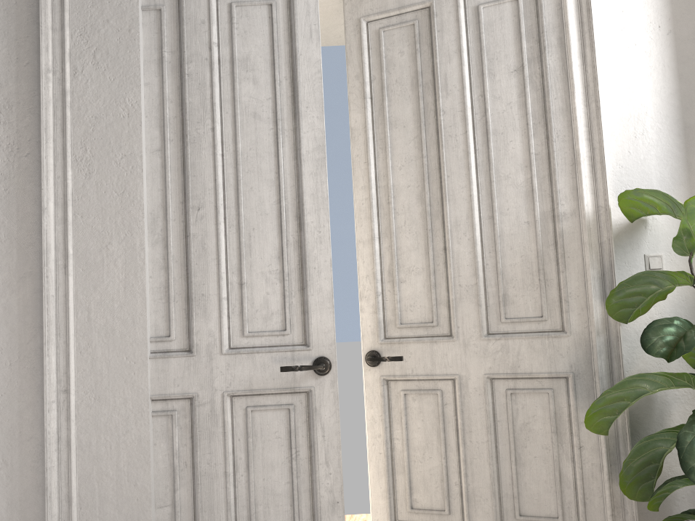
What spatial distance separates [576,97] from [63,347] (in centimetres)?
242

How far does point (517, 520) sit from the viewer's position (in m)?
2.79

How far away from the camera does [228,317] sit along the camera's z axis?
2.74 m

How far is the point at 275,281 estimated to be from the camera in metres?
2.76

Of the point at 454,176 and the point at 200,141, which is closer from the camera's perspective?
the point at 200,141

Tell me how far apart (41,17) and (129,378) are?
1592 mm

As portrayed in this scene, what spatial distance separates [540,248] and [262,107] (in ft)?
4.48

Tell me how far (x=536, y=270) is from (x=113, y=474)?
199 centimetres

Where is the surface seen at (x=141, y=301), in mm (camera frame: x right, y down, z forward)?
(-868, 171, 2707)

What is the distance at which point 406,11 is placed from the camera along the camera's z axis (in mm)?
3165

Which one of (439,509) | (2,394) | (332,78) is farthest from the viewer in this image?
(332,78)

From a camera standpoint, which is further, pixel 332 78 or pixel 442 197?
pixel 332 78

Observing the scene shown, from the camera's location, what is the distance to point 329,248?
2.76 metres

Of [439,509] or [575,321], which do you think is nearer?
[575,321]

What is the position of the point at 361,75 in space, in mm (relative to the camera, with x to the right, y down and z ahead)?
(70, -921, 3216)

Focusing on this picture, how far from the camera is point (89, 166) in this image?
2761mm

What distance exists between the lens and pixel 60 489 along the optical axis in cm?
262

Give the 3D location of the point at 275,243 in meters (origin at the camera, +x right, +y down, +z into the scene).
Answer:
(-0.31, -0.07, 2.78)

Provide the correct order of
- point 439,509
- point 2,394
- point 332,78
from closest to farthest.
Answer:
1. point 2,394
2. point 439,509
3. point 332,78

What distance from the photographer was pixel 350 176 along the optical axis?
1690 inches

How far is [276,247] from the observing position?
2.78 meters

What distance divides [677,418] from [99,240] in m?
2.53

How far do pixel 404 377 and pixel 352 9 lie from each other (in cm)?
185
